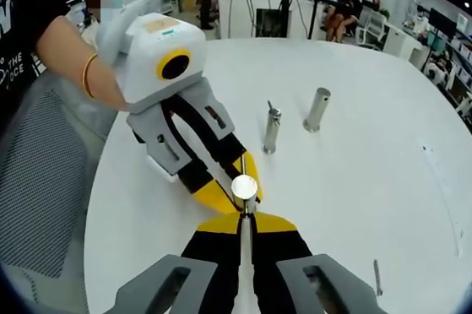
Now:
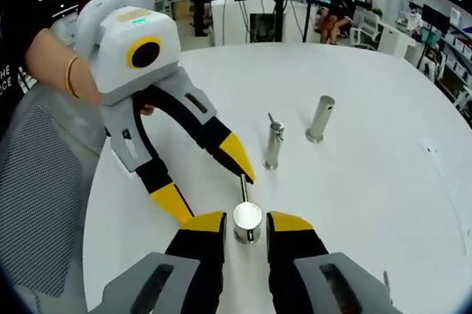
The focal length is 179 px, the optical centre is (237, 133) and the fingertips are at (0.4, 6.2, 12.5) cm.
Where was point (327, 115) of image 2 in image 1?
[323, 106]
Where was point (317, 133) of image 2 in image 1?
[313, 123]
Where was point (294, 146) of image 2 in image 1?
[291, 133]
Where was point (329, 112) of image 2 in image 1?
[325, 103]
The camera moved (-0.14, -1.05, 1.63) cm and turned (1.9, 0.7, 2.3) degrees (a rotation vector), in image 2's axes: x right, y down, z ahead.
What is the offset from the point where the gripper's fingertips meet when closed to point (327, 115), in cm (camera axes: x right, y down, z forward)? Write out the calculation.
Match in image 1: (323, 106)
Lens distortion: small
Corrected for the turn = (323, 106) rotated by (-1.9, -0.7, -2.3) degrees = (319, 109)
Parallax in x = 319 - 327 = -8 px, too small to triangulate
Estimated depth ~ 19.9 cm
Right of the camera ~ 11.0 cm
Down from the camera ~ -2.2 cm
From the fingertips = (right, down, depth) - fingertips = (11.0, -2.2, 19.9) - (0.4, 6.2, 12.5) = (10.6, -8.4, 7.4) cm
Between the fingers? no
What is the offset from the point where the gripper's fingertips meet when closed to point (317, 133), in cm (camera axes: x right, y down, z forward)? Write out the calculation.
Match in image 1: (313, 123)
Lens distortion: small
Corrected for the turn = (313, 123) rotated by (-1.9, -0.7, -2.3) degrees = (310, 126)
Parallax in x = 310 - 317 = -7 px, too small to triangulate
Estimated depth ~ 22.3 cm
Right of the camera ~ 10.6 cm
Down from the camera ~ 0.1 cm
From the fingertips = (right, down, depth) - fingertips = (10.6, 0.1, 22.3) - (0.4, 6.2, 12.5) = (10.2, -6.1, 9.8) cm
Between the fingers? no
